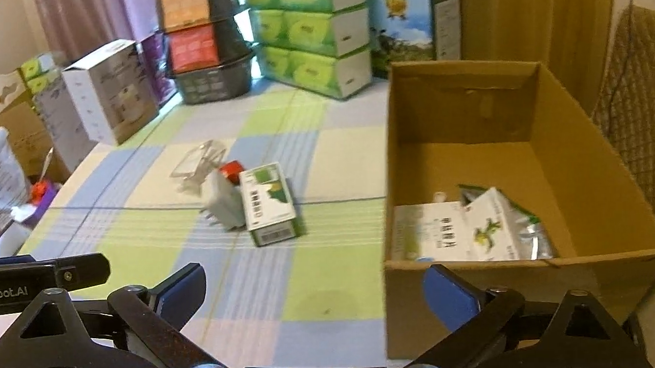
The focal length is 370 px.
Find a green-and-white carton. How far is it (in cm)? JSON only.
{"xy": [271, 216], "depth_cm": 41.5}
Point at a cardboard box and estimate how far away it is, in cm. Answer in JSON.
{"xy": [414, 17], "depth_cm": 58.3}
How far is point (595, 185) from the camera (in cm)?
28.3
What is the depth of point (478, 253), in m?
0.285
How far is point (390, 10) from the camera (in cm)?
61.0
